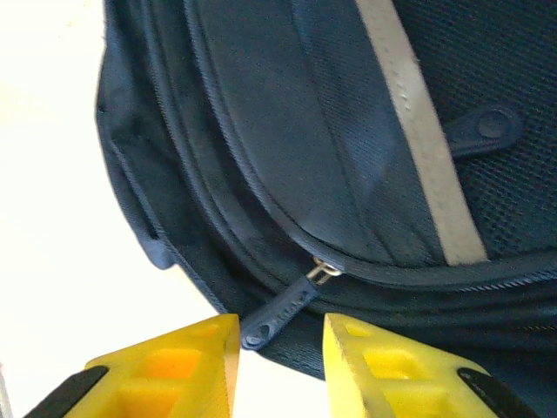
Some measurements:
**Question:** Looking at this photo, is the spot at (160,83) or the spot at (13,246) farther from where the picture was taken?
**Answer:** Comparing the spot at (160,83) with the spot at (13,246), the object at greater depth is the spot at (13,246).

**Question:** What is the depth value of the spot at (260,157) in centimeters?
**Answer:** From where the picture was taken, the spot at (260,157) is about 12.1 cm away.

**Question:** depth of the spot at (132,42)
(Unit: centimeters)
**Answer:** The spot at (132,42) is at a depth of 16.4 cm.

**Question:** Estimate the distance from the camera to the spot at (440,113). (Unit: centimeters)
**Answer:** In camera coordinates, the spot at (440,113) has a depth of 10.3 cm.

